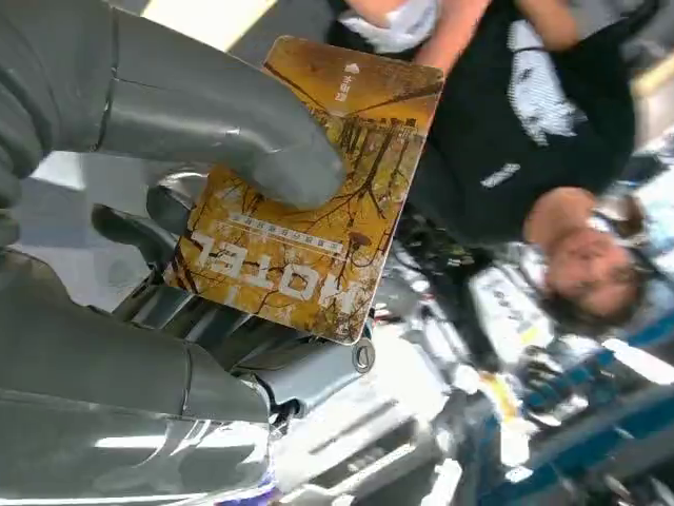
Camera distance of the point at (198, 26)?

roughly 49.8cm

For this image, is the camera closer to the point at (553, 83) or not, when compared with the point at (217, 32)?

nope

Camera distance of the point at (574, 191)?

roughly 86.6cm

